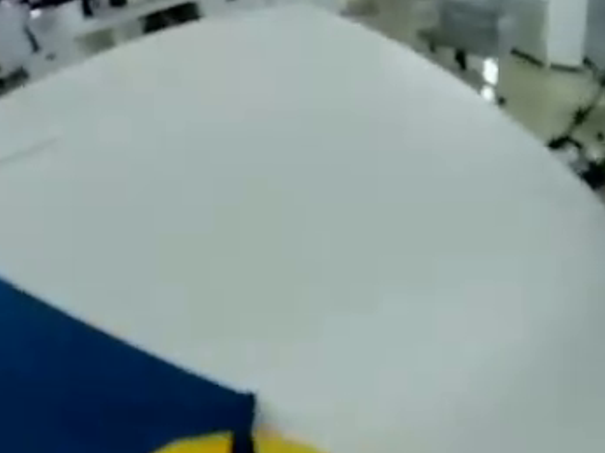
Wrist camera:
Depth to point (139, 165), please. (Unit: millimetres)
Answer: 275 mm.
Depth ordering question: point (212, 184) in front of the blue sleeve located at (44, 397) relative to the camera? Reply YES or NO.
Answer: NO.
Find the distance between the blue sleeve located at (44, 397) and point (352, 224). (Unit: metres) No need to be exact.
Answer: 0.18 m.
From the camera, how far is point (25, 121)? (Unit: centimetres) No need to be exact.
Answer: 48 cm.
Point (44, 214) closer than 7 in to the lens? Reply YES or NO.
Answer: NO.
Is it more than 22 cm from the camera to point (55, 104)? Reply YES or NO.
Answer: YES.
